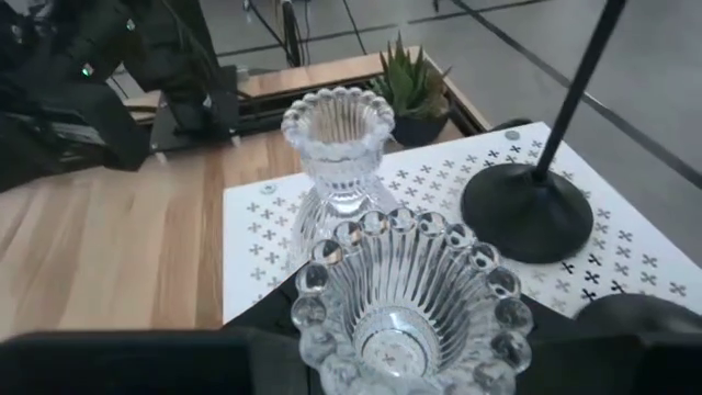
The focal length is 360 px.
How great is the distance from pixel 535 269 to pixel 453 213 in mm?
51

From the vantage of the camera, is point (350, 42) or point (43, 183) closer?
point (43, 183)

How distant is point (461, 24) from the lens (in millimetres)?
2667

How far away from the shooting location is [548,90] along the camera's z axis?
2.017 metres

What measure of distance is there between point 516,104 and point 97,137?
6.865 feet

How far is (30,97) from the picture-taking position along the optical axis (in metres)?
0.209

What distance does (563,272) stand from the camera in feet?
0.573

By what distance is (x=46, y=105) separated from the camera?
0.205m

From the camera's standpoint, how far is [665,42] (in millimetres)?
2254

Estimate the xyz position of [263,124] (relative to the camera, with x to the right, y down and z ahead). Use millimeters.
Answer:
(-129, -109, 524)

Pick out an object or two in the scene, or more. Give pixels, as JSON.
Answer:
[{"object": "clear glass holder", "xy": [408, 298]}]

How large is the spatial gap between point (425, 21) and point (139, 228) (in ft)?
9.393

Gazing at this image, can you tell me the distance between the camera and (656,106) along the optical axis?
1.836 metres

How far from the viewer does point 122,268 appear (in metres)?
0.380

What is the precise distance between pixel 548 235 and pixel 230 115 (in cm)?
45.3

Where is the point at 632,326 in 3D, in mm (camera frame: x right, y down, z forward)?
(111, 50, 140)

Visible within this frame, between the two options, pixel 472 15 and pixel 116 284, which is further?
pixel 472 15
